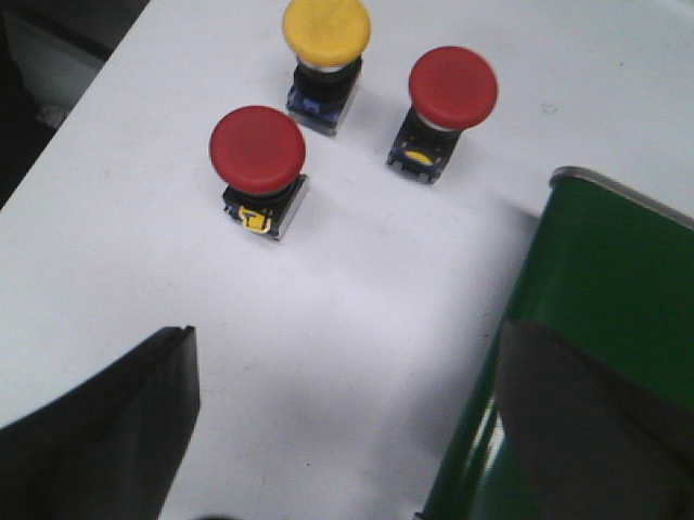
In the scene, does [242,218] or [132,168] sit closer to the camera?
[242,218]

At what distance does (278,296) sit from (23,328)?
123 millimetres

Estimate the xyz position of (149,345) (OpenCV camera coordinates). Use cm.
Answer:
(-3.8, 2.1, 10.1)

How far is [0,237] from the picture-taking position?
0.270m

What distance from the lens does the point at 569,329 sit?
209 mm

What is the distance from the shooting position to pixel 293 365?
26.6 cm

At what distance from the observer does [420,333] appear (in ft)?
0.901

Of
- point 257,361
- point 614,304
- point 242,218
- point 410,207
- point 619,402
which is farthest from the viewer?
point 410,207

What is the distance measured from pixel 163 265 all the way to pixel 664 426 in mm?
242

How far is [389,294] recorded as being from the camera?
10.95 inches

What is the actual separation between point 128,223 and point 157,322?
54 mm

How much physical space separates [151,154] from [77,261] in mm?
67

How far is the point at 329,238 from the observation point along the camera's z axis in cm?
28.3

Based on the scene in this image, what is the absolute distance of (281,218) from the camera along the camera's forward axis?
25.2 cm

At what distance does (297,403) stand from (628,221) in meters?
0.171

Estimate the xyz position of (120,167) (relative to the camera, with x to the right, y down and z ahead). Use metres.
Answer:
(-0.120, -0.036, 0.283)

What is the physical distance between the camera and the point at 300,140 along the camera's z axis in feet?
0.707

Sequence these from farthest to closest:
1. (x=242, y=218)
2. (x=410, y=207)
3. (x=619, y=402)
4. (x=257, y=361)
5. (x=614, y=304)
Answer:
(x=410, y=207), (x=257, y=361), (x=242, y=218), (x=614, y=304), (x=619, y=402)

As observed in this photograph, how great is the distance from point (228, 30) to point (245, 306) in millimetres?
159

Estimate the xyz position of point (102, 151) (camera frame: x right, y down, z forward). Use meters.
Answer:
(-0.131, -0.045, 0.285)

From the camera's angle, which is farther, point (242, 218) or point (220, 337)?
point (220, 337)

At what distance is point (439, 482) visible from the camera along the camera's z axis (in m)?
0.200

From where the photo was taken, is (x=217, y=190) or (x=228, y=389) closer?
(x=228, y=389)
